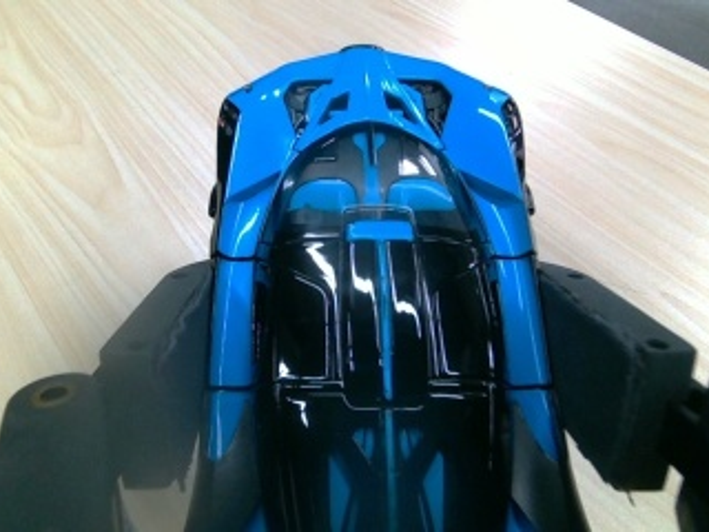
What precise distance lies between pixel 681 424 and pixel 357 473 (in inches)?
1.79

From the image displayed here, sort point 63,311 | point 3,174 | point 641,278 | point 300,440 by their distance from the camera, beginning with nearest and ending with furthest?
1. point 300,440
2. point 63,311
3. point 641,278
4. point 3,174

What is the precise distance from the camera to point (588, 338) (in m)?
0.076

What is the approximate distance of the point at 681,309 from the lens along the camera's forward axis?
233 millimetres

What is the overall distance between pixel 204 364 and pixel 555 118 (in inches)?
11.22

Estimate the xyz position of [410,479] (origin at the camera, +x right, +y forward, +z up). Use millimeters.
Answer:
(9, 75, -33)

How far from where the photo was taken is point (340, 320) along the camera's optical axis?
7.9 cm

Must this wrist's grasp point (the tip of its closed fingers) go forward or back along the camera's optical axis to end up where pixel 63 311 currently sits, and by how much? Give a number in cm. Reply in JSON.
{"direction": "forward", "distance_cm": 10.7}

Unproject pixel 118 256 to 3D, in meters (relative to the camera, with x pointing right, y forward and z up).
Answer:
(-0.119, 0.236, 0.005)

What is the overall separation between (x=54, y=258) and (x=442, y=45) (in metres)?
0.276

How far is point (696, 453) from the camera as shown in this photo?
64 mm

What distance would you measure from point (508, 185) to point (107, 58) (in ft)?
1.074

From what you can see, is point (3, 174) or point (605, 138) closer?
point (3, 174)

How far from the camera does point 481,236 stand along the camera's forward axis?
0.085 meters

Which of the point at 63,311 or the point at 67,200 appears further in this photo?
the point at 67,200

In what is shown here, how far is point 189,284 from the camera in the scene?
80 mm

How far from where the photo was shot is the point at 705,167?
282 millimetres

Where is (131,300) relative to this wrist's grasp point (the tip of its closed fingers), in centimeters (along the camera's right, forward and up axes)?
(-10.9, 11.1, -1.0)

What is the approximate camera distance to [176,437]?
2.70 inches

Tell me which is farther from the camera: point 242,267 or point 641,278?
point 641,278

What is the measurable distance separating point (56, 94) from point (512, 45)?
1.004 ft

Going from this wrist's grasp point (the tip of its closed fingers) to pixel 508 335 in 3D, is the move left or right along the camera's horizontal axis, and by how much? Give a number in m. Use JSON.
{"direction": "right", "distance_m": 0.023}

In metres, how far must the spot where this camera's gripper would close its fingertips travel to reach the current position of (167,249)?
0.161

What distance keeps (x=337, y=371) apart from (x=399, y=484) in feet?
0.064

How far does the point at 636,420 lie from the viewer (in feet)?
0.225

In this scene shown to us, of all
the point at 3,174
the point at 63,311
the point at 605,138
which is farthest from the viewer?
the point at 605,138

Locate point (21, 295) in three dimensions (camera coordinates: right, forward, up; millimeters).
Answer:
(-161, 223, -14)
